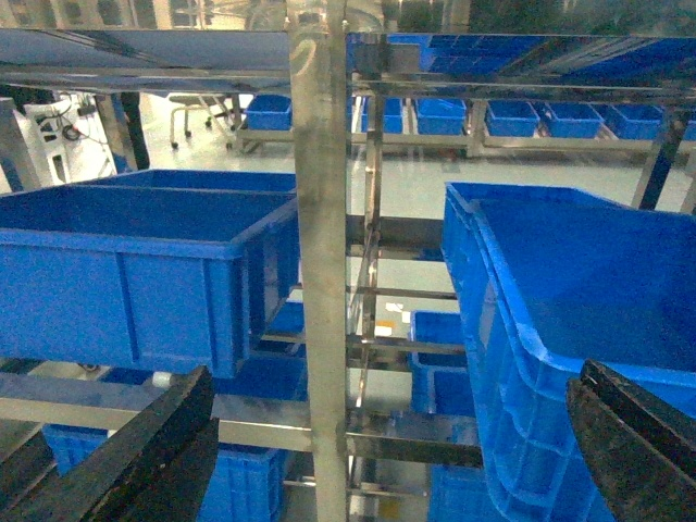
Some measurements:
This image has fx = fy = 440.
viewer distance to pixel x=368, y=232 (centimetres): 106.6
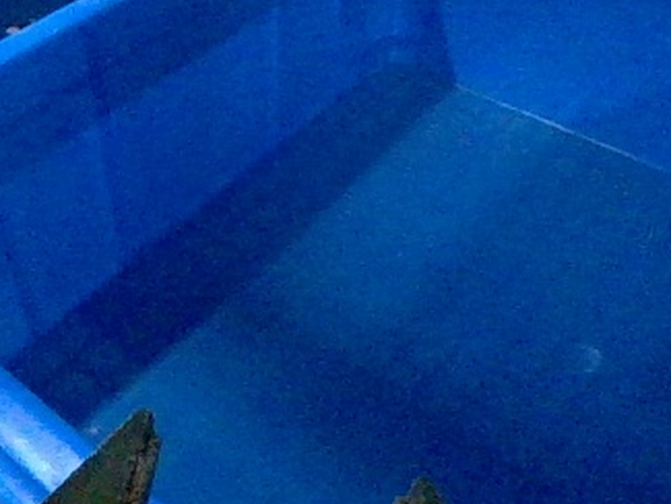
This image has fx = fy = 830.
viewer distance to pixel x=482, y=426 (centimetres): 40.0
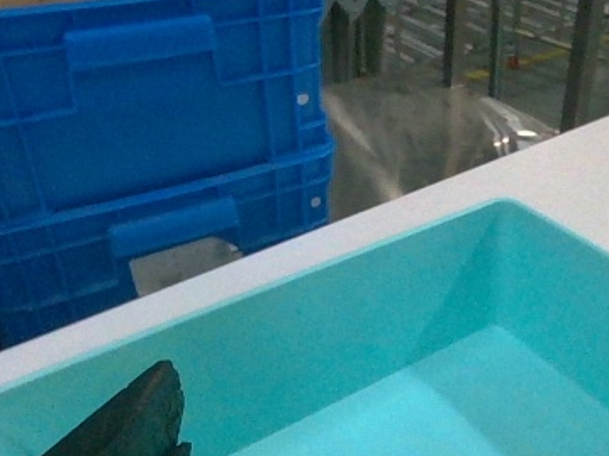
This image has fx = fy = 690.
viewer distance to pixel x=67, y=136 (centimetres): 54.5
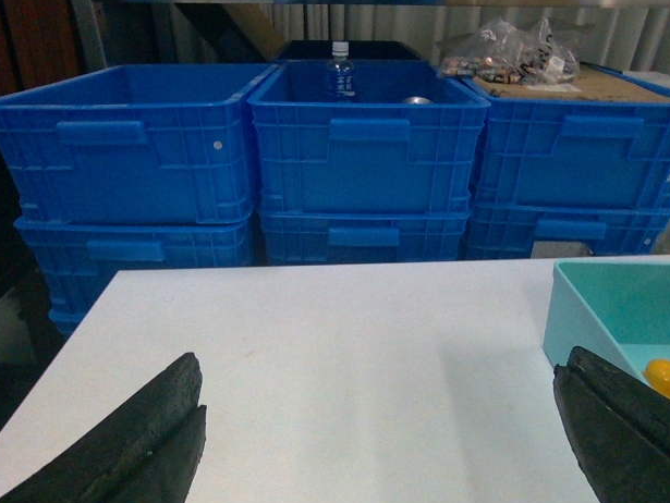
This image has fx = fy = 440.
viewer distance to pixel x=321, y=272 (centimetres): 60.1
